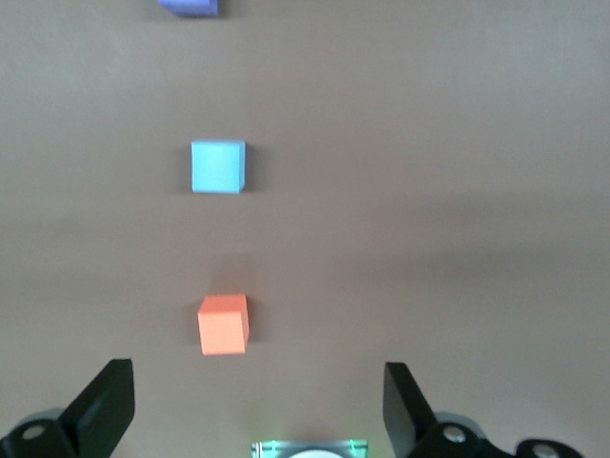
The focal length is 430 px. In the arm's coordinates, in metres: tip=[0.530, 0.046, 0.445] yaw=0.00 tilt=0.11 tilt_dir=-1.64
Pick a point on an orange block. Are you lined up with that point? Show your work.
Orange block: at (224, 324)
Where the gripper would land: (282, 187)
Error right in the picture ≈ -0.083 m
Error up in the picture ≈ -0.182 m
Picture right, in the arm's axes = (cos(yaw), sin(yaw)) = (cos(0.00), sin(0.00)) = (1.000, 0.000)
Picture up, in the arm's axes = (-sin(yaw), cos(yaw)) = (0.000, 1.000)
Move = error right * picture right + error up * picture up = -0.083 * (1.000, 0.000) + (-0.182) * (0.000, 1.000) = (-0.083, -0.182) m
New position = tip + move = (0.530, 0.046) + (-0.083, -0.182) = (0.447, -0.136) m
Distance to move = sqrt((-0.083)^2 + (-0.182)^2) = 0.200 m
Lined up (within 0.02 m)? 0.200 >= 0.02, so no
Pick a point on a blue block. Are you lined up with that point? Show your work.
Blue block: at (219, 166)
Where the gripper would land: (282, 187)
Error right in the picture ≈ -0.077 m
Error up in the picture ≈ 0.037 m
Picture right, in the arm's axes = (cos(yaw), sin(yaw)) = (cos(0.00), sin(0.00)) = (1.000, 0.000)
Picture up, in the arm's axes = (-sin(yaw), cos(yaw)) = (0.000, 1.000)
Move = error right * picture right + error up * picture up = -0.077 * (1.000, 0.000) + 0.037 * (0.000, 1.000) = (-0.077, 0.037) m
New position = tip + move = (0.530, 0.046) + (-0.077, 0.037) = (0.453, 0.083) m
Distance to move = sqrt((-0.077)^2 + 0.037^2) = 0.085 m
Lined up (within 0.02 m)? 0.085 >= 0.02, so no
